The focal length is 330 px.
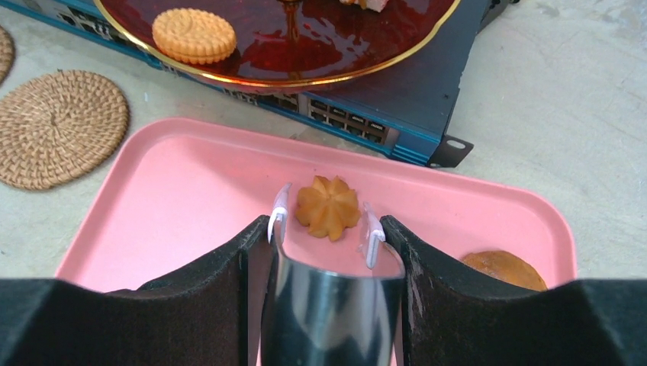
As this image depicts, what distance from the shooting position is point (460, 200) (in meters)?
0.230

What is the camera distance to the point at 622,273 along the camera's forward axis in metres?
0.218

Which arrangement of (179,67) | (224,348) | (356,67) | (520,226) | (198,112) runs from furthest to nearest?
(198,112)
(520,226)
(356,67)
(179,67)
(224,348)

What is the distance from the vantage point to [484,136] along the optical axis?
25.7cm

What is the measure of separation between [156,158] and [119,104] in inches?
2.22

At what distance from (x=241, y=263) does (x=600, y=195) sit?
0.268 meters

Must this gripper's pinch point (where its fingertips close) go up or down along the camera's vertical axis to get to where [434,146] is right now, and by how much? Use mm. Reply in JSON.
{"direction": "up", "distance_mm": 42}

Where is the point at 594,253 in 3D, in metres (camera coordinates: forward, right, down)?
(0.223, 0.180, 0.044)

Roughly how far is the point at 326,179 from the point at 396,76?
0.083 metres

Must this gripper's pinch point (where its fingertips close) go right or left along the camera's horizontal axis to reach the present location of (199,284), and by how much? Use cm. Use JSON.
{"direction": "left", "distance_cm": 2.7}

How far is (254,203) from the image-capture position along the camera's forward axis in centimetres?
22.4

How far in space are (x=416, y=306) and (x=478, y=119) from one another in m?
0.217

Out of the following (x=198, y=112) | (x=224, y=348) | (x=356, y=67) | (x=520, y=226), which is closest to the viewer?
(x=224, y=348)

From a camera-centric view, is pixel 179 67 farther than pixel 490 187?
No

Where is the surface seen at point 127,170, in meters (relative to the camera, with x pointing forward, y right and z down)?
(0.225, -0.139, -0.012)

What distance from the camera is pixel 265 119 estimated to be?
0.833 ft

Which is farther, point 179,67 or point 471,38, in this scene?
point 471,38

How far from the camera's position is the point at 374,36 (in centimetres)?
22.5

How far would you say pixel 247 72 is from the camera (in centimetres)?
19.5

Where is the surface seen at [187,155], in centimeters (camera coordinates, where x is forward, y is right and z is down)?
(23.5, -10.2, -2.4)

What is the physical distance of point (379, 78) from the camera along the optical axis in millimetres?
221

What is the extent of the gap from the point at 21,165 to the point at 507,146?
34.9 cm

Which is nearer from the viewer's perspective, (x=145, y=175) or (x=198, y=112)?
(x=145, y=175)

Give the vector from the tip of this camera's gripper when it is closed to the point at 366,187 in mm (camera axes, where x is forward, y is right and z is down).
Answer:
(81, 27, -16)

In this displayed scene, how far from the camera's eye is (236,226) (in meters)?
0.217

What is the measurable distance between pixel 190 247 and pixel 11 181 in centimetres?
13.1

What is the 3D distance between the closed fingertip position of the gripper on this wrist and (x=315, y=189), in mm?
73
